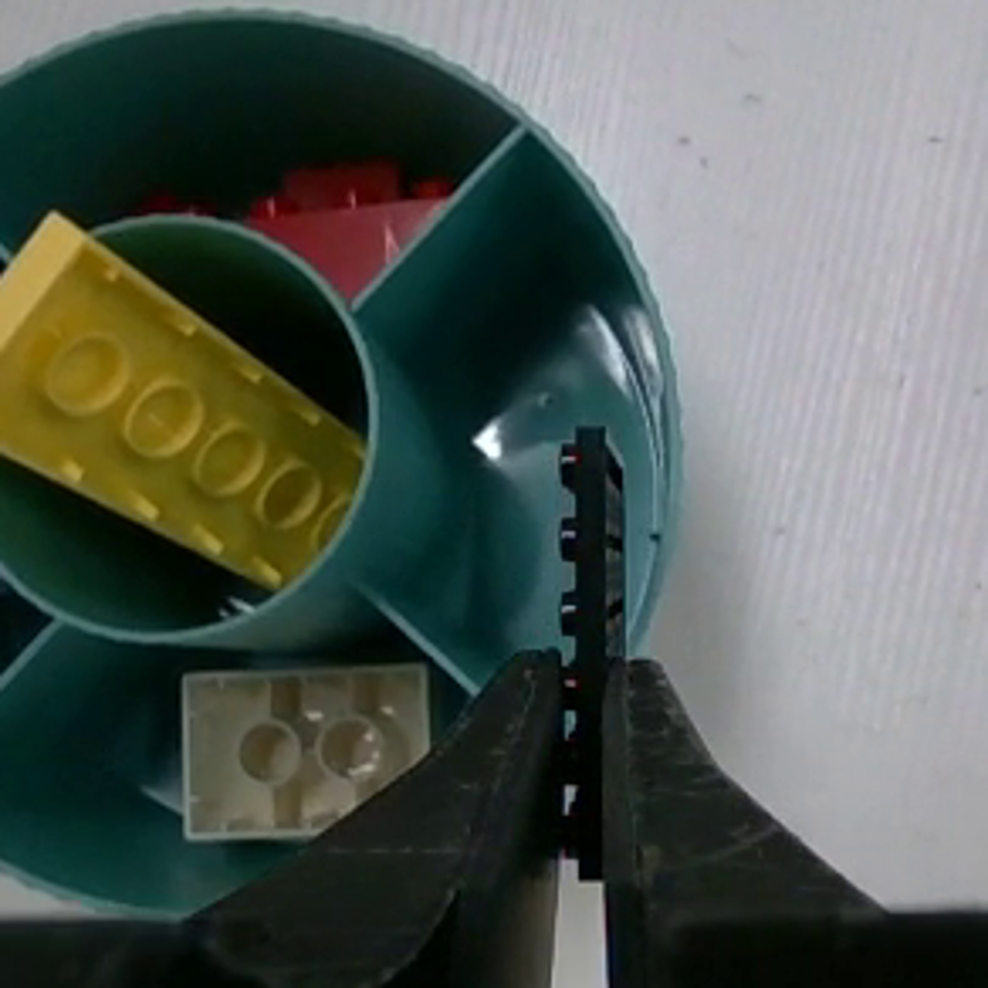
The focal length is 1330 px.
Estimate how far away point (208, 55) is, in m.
0.228
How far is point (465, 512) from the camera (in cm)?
26.8
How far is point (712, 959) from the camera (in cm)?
3.4
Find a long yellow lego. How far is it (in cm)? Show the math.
Location: (76, 370)
Opposite edges: (95, 498), (218, 333)
Size in the image = √((218 - 95)² + (498 - 333)²) = 206 px
Real size ≈ 3.1 cm
Depth = focal length · real size / size in the image = 1330 · 3.1 / 206 = 20.0 cm
